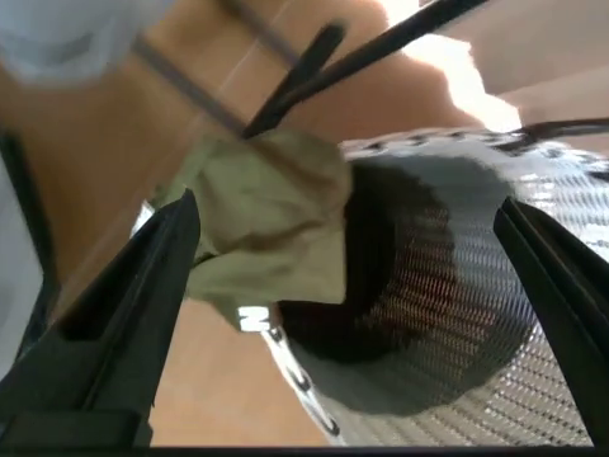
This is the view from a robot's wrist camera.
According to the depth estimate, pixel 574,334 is 12.6 centimetres from the camera.
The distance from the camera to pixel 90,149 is 59.8 centimetres.
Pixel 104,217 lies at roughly 61.9 centimetres from the camera.
